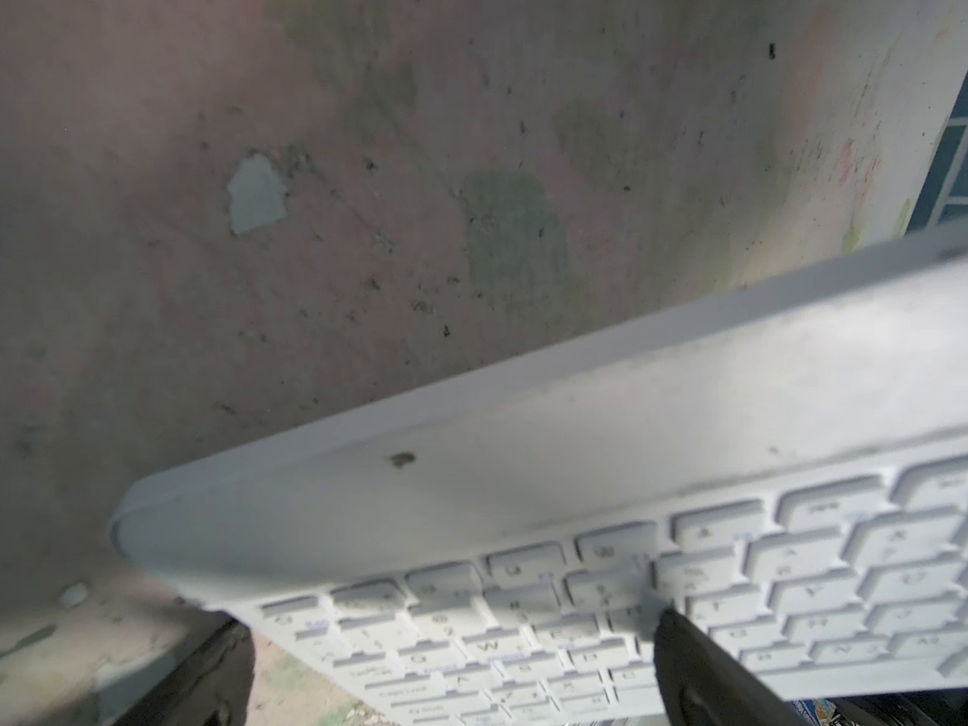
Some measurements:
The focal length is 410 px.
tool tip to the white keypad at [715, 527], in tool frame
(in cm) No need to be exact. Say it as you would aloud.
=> right by four centimetres, then up by four centimetres, then back by one centimetre
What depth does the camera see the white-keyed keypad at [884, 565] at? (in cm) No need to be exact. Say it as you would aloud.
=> eight centimetres
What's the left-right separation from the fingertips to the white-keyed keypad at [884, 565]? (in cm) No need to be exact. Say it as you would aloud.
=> right by eight centimetres
